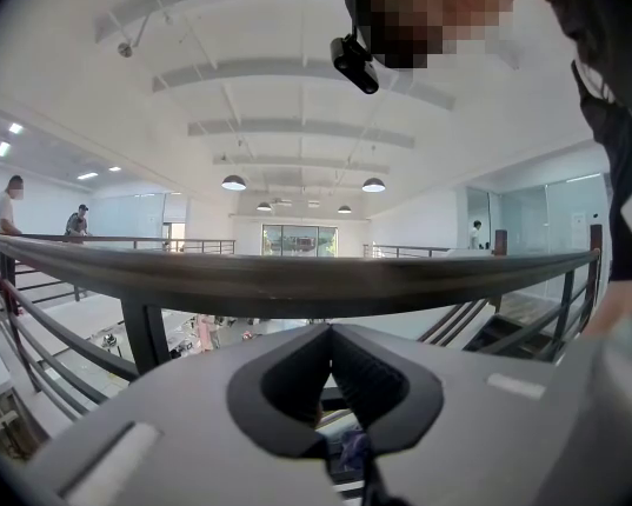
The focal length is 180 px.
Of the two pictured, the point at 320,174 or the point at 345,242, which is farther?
the point at 345,242

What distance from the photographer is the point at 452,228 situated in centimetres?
268.6

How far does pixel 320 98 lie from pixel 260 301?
11.501 feet

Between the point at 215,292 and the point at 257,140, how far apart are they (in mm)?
4544

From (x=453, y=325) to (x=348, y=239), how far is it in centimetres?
552.3

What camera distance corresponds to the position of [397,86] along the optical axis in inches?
74.18

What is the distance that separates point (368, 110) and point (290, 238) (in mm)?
5347

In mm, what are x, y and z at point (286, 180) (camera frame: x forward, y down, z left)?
(5640, -2399, 1005)

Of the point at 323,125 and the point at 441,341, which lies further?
the point at 323,125

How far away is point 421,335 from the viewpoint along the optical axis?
1.722 m

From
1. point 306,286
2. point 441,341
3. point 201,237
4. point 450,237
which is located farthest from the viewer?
point 201,237

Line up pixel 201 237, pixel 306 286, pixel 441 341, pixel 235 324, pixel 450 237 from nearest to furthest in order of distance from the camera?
pixel 306 286
pixel 441 341
pixel 450 237
pixel 201 237
pixel 235 324

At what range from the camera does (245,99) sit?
244.7 cm

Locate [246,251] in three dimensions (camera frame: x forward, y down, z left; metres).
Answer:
(6.978, -0.052, 2.782)

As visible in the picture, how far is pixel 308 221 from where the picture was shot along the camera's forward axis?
684.3 cm

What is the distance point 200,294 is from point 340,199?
6874 millimetres

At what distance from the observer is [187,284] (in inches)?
7.21

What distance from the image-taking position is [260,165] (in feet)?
14.666

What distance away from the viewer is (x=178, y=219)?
4418 mm

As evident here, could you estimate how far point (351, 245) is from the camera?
710.1cm

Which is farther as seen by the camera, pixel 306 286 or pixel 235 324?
pixel 235 324

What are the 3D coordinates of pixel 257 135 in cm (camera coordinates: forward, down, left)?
(347.2, -260.5, 136.8)

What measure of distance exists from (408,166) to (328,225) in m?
3.969
